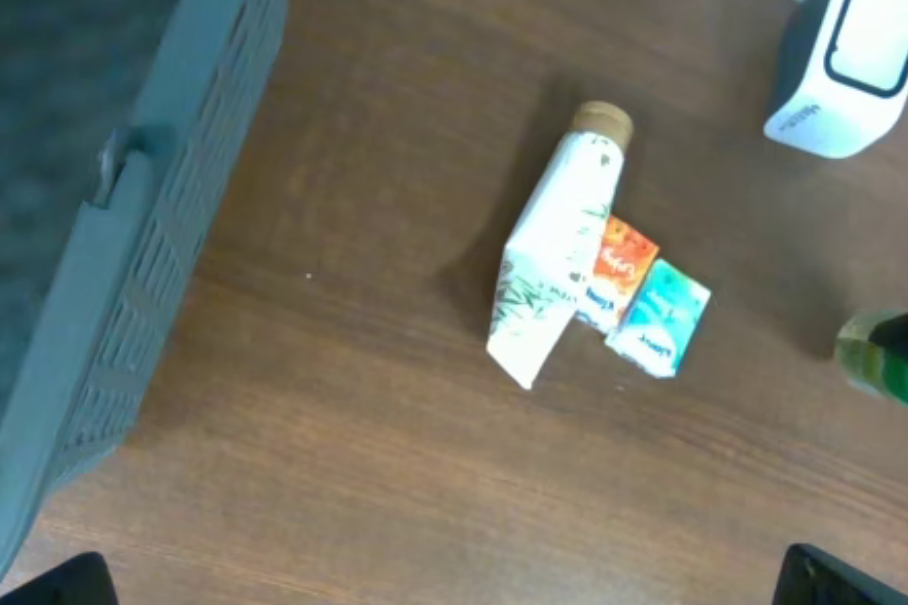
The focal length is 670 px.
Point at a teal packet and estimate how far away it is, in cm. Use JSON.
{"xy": [661, 319], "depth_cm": 49.1}
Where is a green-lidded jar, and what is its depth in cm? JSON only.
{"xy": [882, 371], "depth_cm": 46.3}
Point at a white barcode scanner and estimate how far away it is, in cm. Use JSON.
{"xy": [849, 54], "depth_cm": 51.2}
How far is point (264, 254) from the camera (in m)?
0.47
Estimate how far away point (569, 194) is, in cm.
47.8
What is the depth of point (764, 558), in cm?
51.6
